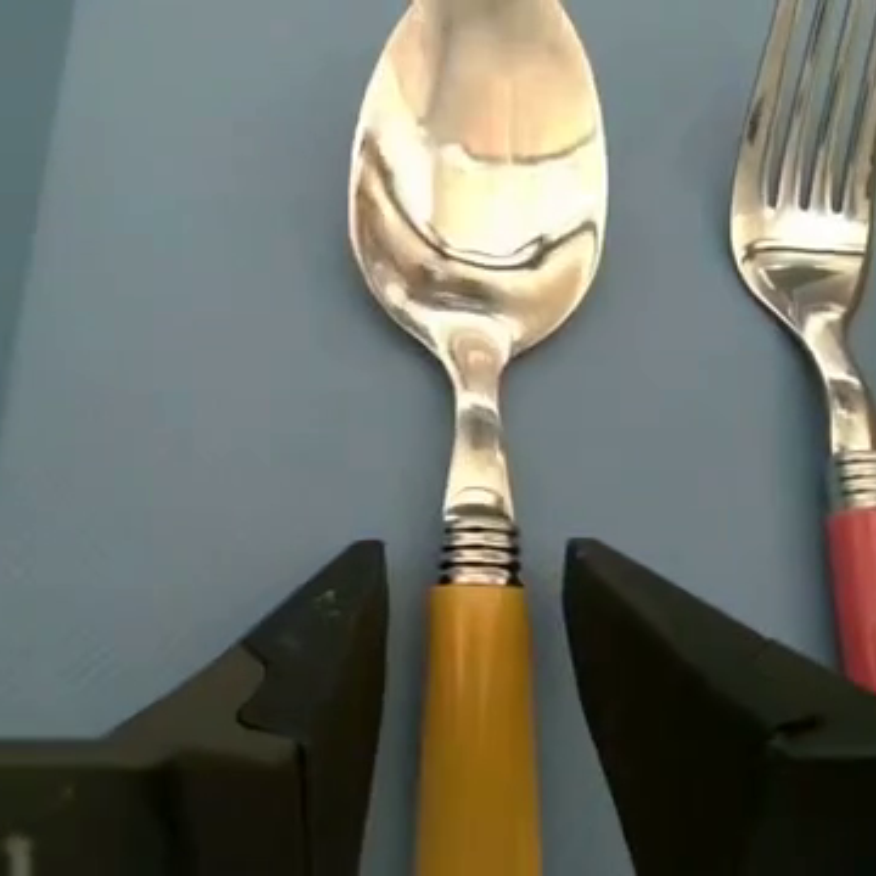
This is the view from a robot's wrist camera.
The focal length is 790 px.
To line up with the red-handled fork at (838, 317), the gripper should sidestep right.
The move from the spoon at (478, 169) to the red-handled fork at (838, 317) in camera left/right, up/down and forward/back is 6 centimeters right, 2 centimeters down and 1 centimeter forward.
